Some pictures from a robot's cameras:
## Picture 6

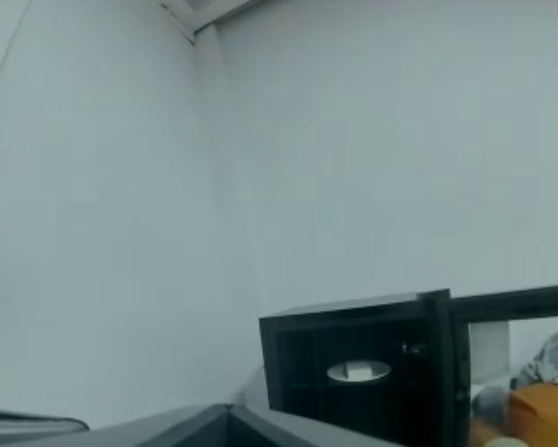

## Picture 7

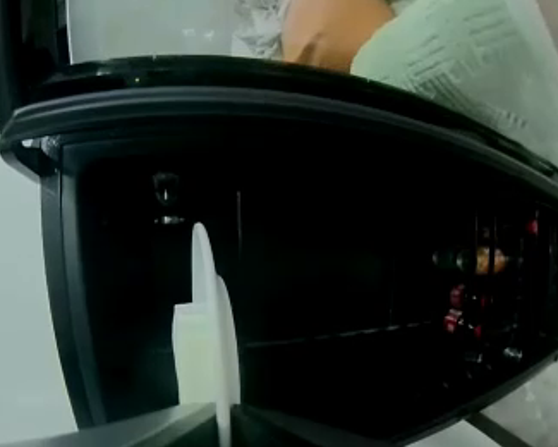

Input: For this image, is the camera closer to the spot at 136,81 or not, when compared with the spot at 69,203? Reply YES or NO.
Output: YES
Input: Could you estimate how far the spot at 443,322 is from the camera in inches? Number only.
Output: 23.8
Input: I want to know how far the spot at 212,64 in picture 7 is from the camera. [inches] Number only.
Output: 6.1
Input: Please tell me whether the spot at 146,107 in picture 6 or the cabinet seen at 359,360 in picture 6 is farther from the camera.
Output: spot at 146,107 in picture 6
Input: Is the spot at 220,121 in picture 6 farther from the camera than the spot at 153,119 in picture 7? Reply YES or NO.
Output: YES
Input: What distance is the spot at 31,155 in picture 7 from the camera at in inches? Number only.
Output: 5.7
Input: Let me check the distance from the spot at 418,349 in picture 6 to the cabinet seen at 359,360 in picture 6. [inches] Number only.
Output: 6.6
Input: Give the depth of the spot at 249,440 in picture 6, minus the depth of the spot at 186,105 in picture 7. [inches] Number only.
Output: -3.2
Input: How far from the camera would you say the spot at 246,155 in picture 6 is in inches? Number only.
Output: 46.8
